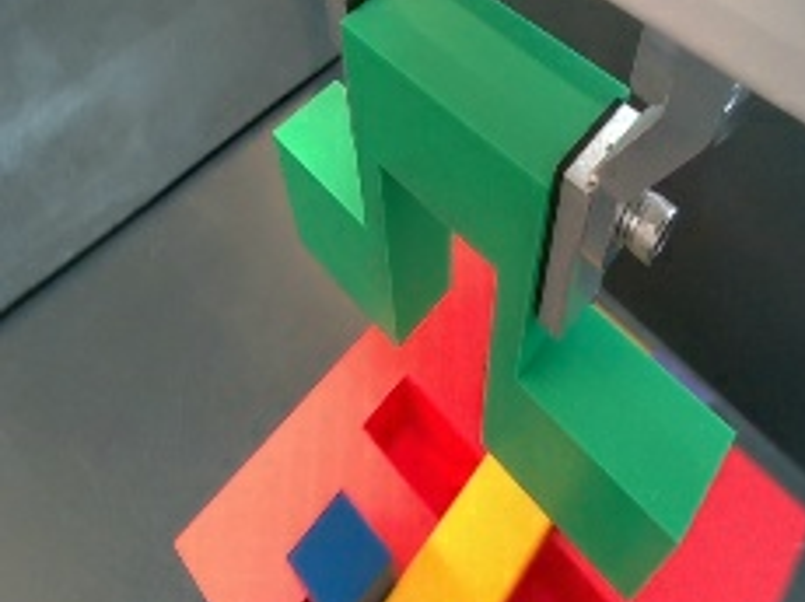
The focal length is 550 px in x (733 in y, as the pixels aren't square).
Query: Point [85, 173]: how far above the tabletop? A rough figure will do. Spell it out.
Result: Three centimetres
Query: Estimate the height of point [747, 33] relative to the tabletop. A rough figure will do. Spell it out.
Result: Twenty-eight centimetres
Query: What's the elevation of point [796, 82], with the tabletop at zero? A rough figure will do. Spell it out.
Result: Twenty-eight centimetres
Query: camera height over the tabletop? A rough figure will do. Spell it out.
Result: Thirty-two centimetres
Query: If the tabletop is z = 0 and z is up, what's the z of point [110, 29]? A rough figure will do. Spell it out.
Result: Seven centimetres
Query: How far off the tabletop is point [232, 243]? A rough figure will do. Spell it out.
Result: Zero centimetres
